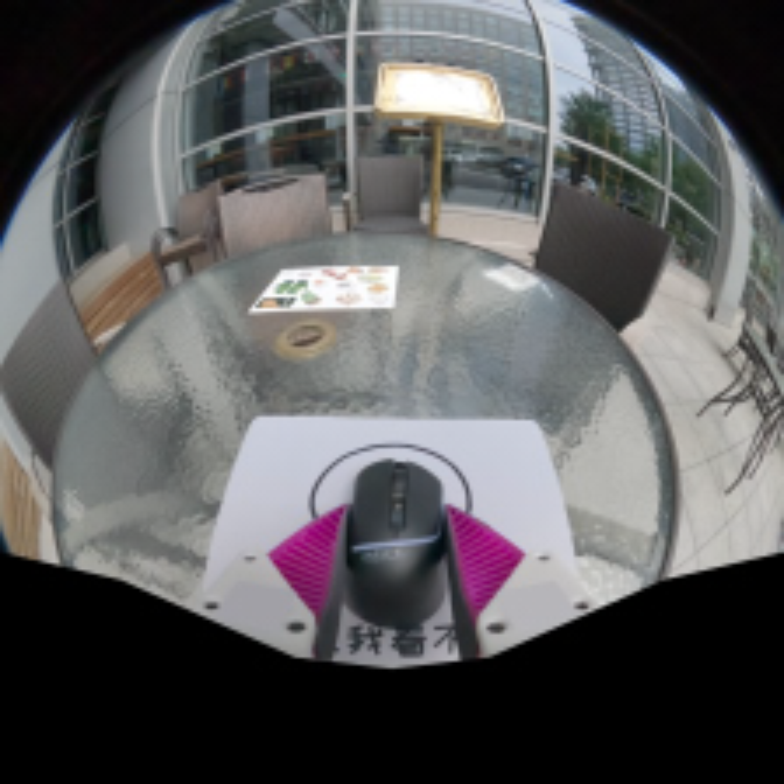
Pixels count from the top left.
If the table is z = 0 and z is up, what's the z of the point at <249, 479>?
roughly 0.0 centimetres

